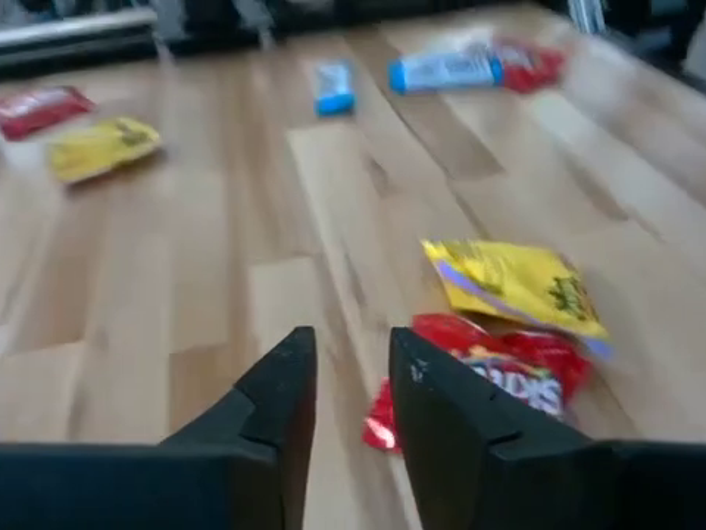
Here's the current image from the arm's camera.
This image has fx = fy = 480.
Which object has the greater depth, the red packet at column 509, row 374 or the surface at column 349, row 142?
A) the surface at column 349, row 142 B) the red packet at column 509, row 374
A) the surface at column 349, row 142
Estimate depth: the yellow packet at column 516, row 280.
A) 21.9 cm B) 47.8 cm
A) 21.9 cm
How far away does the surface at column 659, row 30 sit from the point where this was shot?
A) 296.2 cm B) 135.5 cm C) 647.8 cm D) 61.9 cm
D) 61.9 cm
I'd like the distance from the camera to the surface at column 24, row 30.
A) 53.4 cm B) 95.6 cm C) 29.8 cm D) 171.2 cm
A) 53.4 cm
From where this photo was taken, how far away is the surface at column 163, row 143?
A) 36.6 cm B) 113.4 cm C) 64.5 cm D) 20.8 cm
A) 36.6 cm
